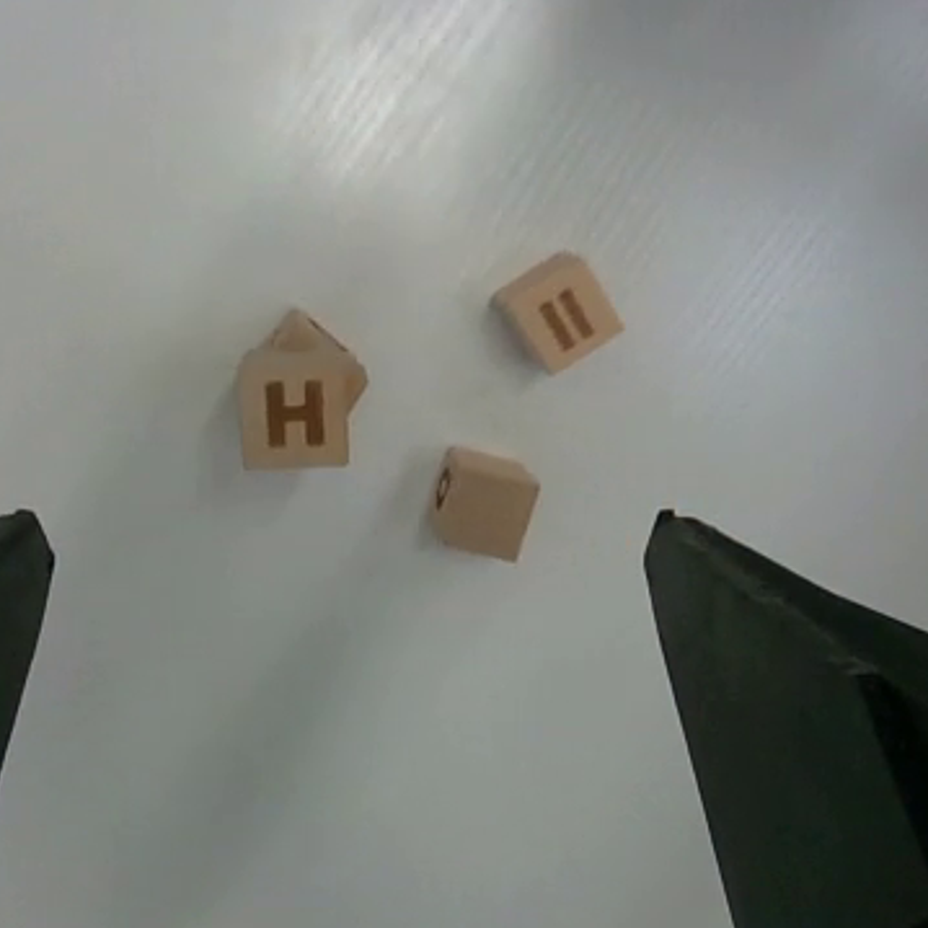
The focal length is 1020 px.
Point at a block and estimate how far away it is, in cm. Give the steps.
Pixel: (482, 502)
Edges: (436, 492), (531, 516)
Apparent span = √((531 - 436)² + (516 - 492)²) = 98 px
Physical span ≈ 3.4 cm
Depth = focal length × physical span / apparent span = 1020 × 3.4 / 98 = 35.4 cm
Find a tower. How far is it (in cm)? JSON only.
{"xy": [295, 414], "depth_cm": 28.0}
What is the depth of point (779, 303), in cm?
37.1
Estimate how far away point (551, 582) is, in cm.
38.7
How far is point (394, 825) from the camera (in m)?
0.403
